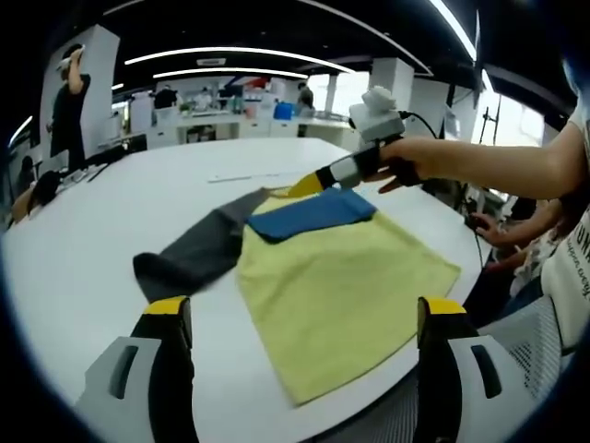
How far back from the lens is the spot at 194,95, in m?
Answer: Around 4.474 m.
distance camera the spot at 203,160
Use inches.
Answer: Around 25.9 in.
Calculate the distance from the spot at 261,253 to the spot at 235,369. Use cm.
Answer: Around 17.7 cm.
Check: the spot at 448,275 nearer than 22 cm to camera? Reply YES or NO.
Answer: NO.
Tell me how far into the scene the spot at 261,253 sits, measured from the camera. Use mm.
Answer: Around 291 mm.
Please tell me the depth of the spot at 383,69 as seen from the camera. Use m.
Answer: Around 3.232 m.
